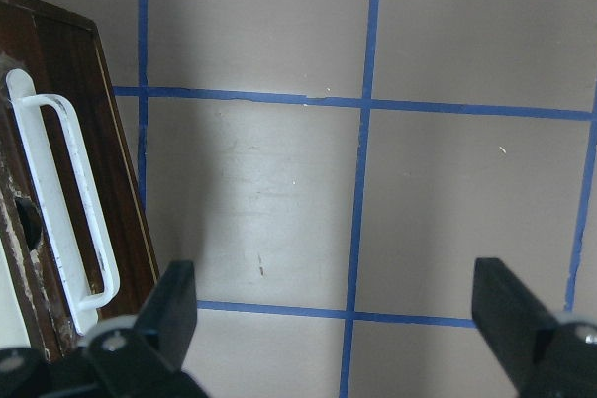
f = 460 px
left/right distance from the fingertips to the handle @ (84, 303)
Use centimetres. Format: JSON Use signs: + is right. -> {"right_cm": -17.9}
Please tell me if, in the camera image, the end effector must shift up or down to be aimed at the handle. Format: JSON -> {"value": "down"}
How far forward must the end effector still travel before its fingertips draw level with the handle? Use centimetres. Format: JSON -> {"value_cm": 17.1}
